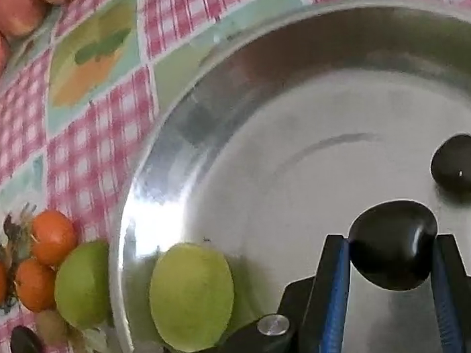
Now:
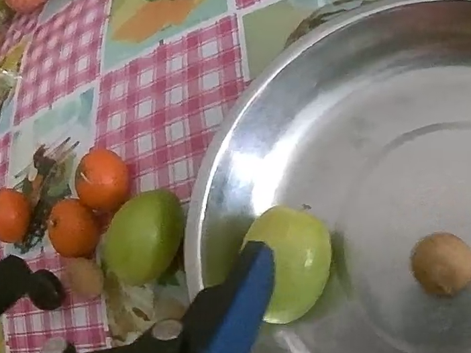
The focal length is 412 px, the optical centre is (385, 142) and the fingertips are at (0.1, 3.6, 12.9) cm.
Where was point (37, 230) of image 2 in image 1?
[14, 291]
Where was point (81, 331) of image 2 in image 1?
out of view
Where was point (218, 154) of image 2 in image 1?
[126, 203]
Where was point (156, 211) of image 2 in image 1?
[92, 261]
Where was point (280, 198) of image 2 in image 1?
[187, 234]
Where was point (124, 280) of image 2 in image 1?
[79, 326]
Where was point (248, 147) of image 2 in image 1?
[153, 192]
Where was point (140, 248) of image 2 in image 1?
[83, 296]
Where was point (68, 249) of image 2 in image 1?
[34, 305]
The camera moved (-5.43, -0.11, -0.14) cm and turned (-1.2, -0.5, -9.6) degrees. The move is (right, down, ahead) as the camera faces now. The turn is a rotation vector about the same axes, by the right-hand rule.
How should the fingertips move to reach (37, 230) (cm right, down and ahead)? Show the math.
In image 1: (14, 291)
Lens distortion: too large to triangulate
Depth by eye ≈ 21.5 cm
Right of the camera ≈ -25.3 cm
Down from the camera ≈ 6.4 cm
Offset = (right, down, depth) - fingertips = (-25.3, 6.4, 21.5) - (0.1, 3.6, 12.9) = (-25.4, 2.8, 8.6) cm
Is that point where the fingertips would close? no
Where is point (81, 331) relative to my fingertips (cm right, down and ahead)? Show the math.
In image 1: out of view, so can't triangulate
Depth by eye ≈ 18.3 cm
Right of the camera ≈ -18.8 cm
Down from the camera ≈ 11.7 cm
Offset = (right, down, depth) - fingertips = (-18.8, 11.7, 18.3) - (0.1, 3.6, 12.9) = (-18.9, 8.1, 5.4) cm
Is that point where the fingertips would close? no
